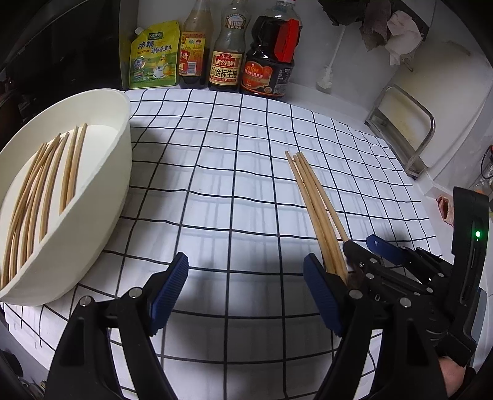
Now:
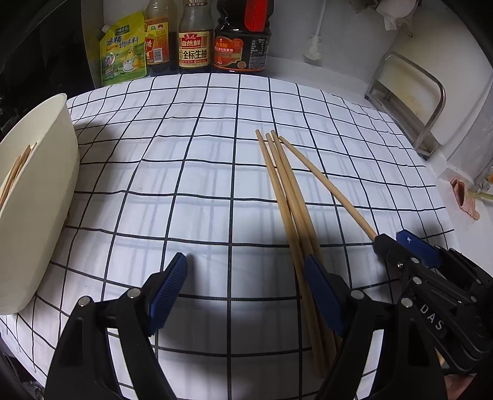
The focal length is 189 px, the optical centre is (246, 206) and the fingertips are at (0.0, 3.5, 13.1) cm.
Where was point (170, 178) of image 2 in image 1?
[225, 183]
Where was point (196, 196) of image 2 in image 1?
[249, 199]
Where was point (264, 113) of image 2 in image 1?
[289, 136]
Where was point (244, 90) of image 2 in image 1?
[271, 114]
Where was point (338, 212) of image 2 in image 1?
[347, 217]
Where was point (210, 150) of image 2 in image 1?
[253, 164]
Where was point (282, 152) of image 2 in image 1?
[307, 170]
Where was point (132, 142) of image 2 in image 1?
[181, 148]
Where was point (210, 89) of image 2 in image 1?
[243, 109]
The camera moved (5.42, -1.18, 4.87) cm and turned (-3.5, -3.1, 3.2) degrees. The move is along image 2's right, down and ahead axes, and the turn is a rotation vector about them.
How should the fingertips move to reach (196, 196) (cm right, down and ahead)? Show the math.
In image 1: (249, 199)
Lens distortion: small
With the camera's turn undone = (249, 199) rotated by (3.5, 3.1, -3.2) degrees = (259, 187)
Disparity in x = 259 - 196 = 63 px
Pixels from centre = 259 - 246 = 13 px
Depth = (focal length * move right - pixels from centre * move ahead) / disparity = (189 * 5.42 - 13 * 4.87) / 63 = (1024.38 - 63.31) / 63 = 961.07 / 63 = 15.3 cm
Right of the camera = (x - centre x) * depth / focal length = (196 - 246) * 15.3 / 189 = -4.0 cm
Down from the camera = (y - centre y) * depth / focal length = (196 - 206) * 15.3 / 189 = -0.8 cm
Offset = (right, down, depth) - fingertips = (-4.0, -0.8, 15.3) - (0.0, 3.5, 13.1) = (-4.0, -4.3, 2.2) cm
Between the fingers? no
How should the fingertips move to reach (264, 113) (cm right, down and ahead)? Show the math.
In image 1: (289, 136)
Lens distortion: small
With the camera's turn undone = (289, 136) rotated by (3.5, 3.1, -3.2) degrees = (297, 119)
Disparity in x = 297 - 264 = 33 px
Pixels from centre = 297 - 246 = 51 px
Depth = (focal length * move right - pixels from centre * move ahead) / disparity = (189 * 5.42 - 51 * 4.87) / 33 = (1024.38 - 248.37) / 33 = 776.01 / 33 = 23.5 cm
Right of the camera: about 2.5 cm
Down from the camera: about -12.8 cm
Offset = (right, down, depth) - fingertips = (2.5, -12.8, 23.5) - (0.0, 3.5, 13.1) = (2.5, -16.3, 10.4) cm
Between the fingers? no
